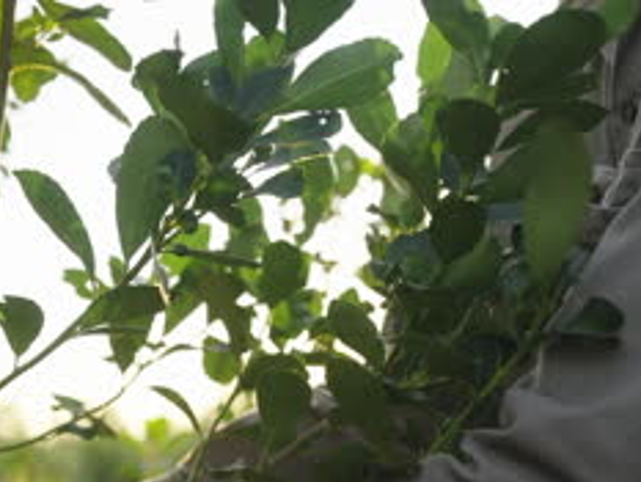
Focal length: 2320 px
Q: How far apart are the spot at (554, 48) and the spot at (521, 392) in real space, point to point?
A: The straight-line distance between the spot at (554, 48) and the spot at (521, 392) is 0.19 m.
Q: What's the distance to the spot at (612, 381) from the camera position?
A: The distance from the camera to the spot at (612, 381) is 1.28 m.
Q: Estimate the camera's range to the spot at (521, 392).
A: From the viewpoint of this photo, the spot at (521, 392) is 1.29 m away.
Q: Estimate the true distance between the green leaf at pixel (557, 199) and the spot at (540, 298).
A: The actual distance between the green leaf at pixel (557, 199) and the spot at (540, 298) is close to 0.08 m.
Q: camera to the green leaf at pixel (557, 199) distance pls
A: The z-distance from the camera to the green leaf at pixel (557, 199) is 1.22 m.
